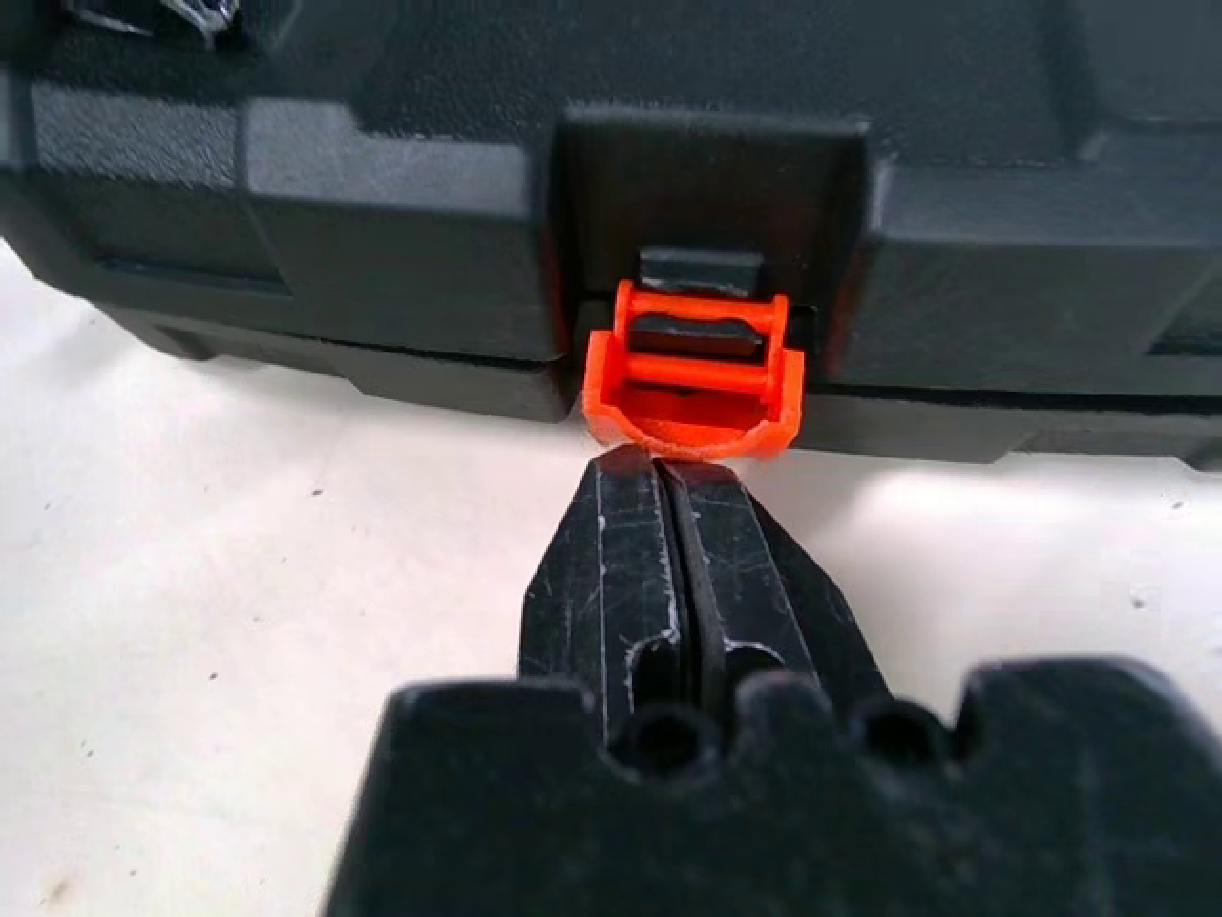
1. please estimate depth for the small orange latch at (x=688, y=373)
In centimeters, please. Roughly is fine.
10 centimeters
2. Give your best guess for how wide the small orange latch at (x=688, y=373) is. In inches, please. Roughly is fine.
1 inch
